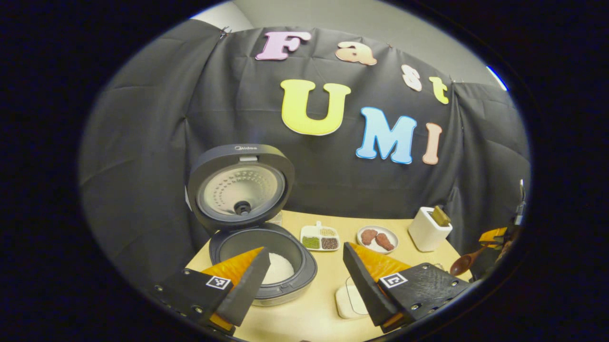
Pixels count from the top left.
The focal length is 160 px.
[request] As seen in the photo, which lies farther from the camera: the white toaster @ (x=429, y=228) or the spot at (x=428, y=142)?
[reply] The spot at (x=428, y=142).
